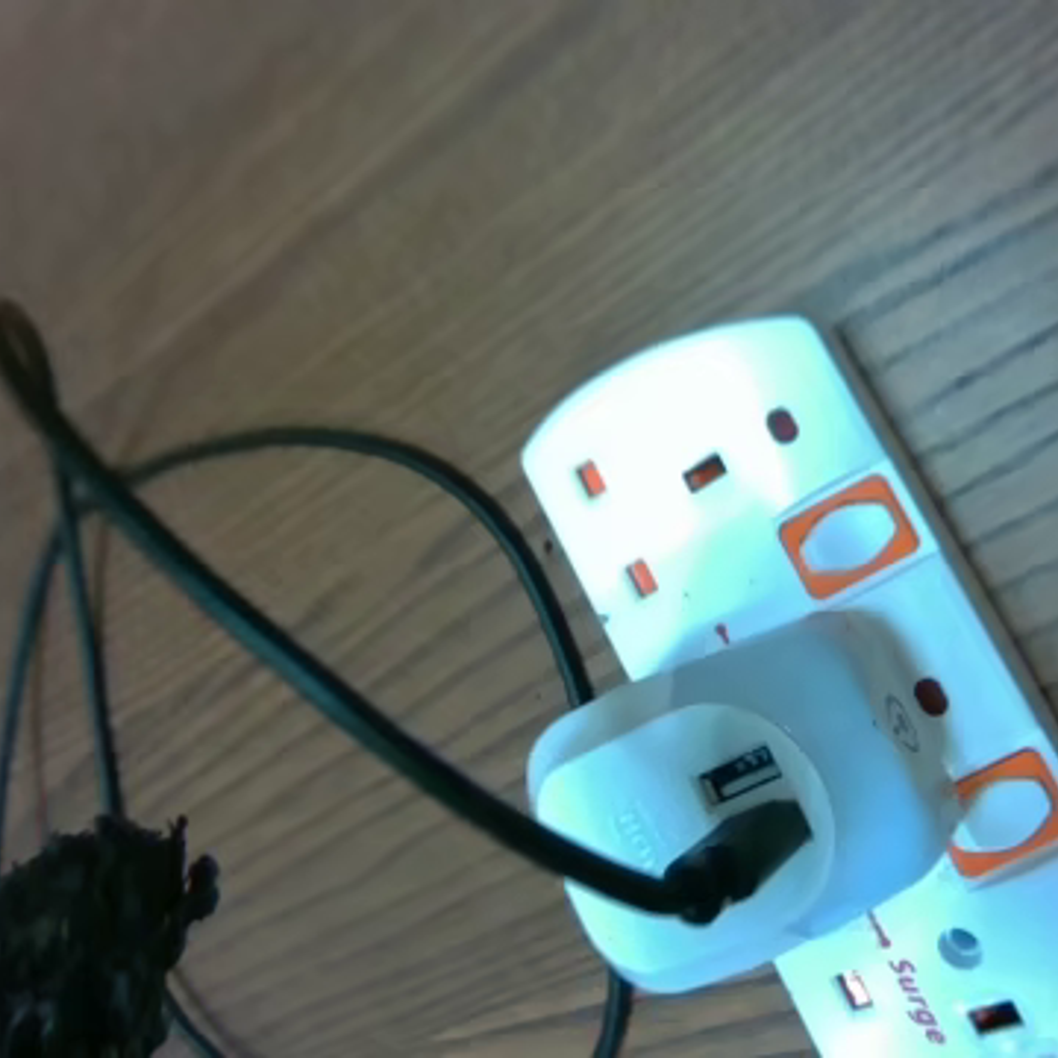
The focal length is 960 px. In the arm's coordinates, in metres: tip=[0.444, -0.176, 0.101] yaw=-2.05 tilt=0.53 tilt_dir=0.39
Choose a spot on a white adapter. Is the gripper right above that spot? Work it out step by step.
White adapter: pixel (771, 721)
Where the gripper would land: (792, 732)
Error right in the picture ≈ -0.003 m
Error up in the picture ≈ 0.002 m
Picture right, in the arm's axes = (cos(yaw), sin(yaw)) = (cos(-2.05), sin(-2.05)) = (-0.461, -0.887)
Picture up, in the arm's axes = (-sin(yaw), cos(yaw)) = (0.887, -0.461)
Move = error right · picture right + error up · picture up = -0.003 · (-0.461, -0.887) + 0.002 · (0.887, -0.461) = (0.003, 0.002) m
New position = tip + move = (0.444, -0.176) + (0.003, 0.002) = (0.447, -0.174) m
Distance to move = √(0.003² + 0.002²) = 0.004 m
Lined up (within 0.02 m)? 0.004 < 0.02, so yes
